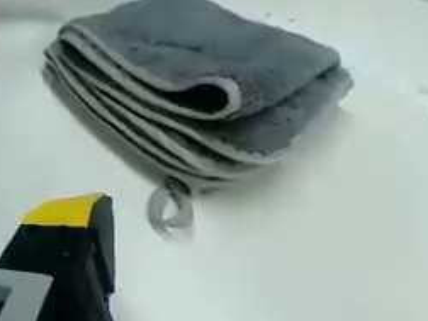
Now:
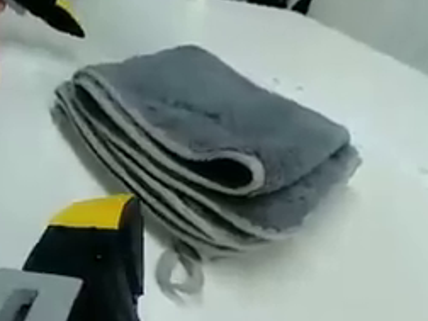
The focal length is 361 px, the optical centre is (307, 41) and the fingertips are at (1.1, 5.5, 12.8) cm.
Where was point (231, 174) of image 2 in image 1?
[210, 100]
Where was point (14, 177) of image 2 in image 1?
[8, 140]
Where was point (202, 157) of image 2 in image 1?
[182, 86]
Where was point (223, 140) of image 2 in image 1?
[203, 68]
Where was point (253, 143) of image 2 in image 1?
[232, 67]
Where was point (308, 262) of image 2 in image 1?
[299, 186]
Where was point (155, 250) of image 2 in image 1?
[146, 189]
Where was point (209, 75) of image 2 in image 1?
[194, 14]
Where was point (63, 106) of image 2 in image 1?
[52, 65]
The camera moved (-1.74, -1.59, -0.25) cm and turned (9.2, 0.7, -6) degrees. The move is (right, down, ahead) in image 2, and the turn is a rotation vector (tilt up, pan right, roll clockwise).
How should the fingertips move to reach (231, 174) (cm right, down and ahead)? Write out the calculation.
Same point in image 1: (210, 100)
Lens distortion: large, but it has little effect on this depth
Corrected for the turn = (210, 100) rotated by (-9.2, -0.7, 6) degrees = (192, 151)
Parallax in x = 192 - 231 = -39 px
Pixels from centre = 192 - 307 = -115 px
Depth = (focal length * move right - pixels from centre * move ahead) / parallax = (361 * (-1.74) - (-115) * (-0.25)) / (-39) = (-628.14 - 28.75) / (-39) = -656.89 / (-39) = 16.8 cm
Right of the camera ≈ -3.8 cm
Down from the camera ≈ 6.6 cm
From the fingertips = (right, down, depth) - fingertips = (-3.8, 6.6, 16.8) - (1.1, 5.5, 12.8) = (-4.9, 1.1, 4.0) cm
Is that point where the fingertips would close? no
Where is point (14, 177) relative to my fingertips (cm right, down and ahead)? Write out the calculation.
Same point in image 1: (8, 140)
Lens distortion: too large to triangulate
Depth by eye ≈ 15.1 cm
Right of the camera ≈ -17.6 cm
Down from the camera ≈ 8.2 cm
From the fingertips = (right, down, depth) - fingertips = (-17.6, 8.2, 15.1) - (1.1, 5.5, 12.8) = (-18.7, 2.7, 2.3) cm
Is that point where the fingertips would close? no
